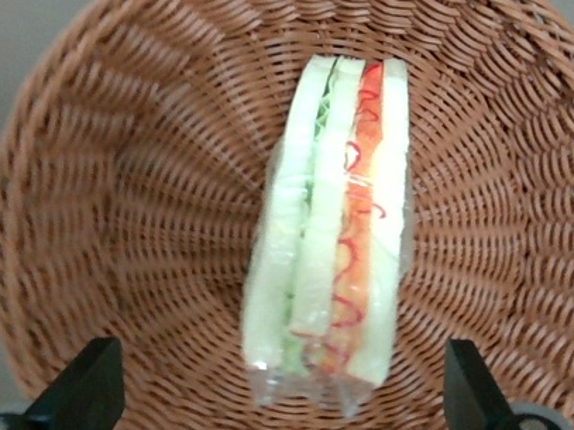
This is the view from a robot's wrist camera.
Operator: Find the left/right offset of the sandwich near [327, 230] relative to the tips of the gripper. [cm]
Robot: I'd say 1.2 cm to the right.
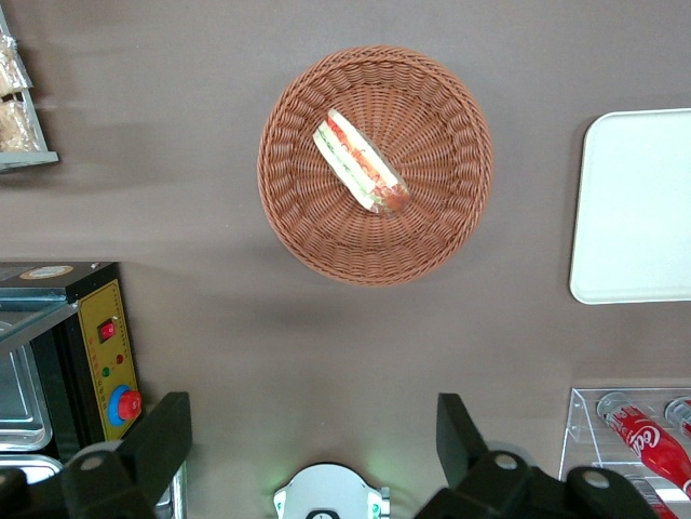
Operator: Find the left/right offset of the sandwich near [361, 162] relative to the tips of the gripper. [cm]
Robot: I'd say 2.8 cm to the right.
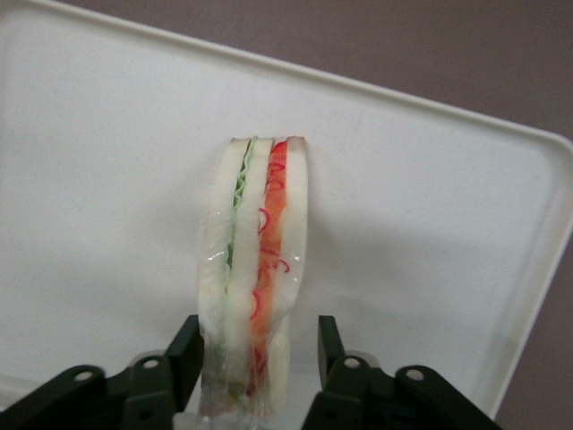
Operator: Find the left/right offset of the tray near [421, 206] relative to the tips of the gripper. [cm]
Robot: I'd say 9.8 cm to the right.
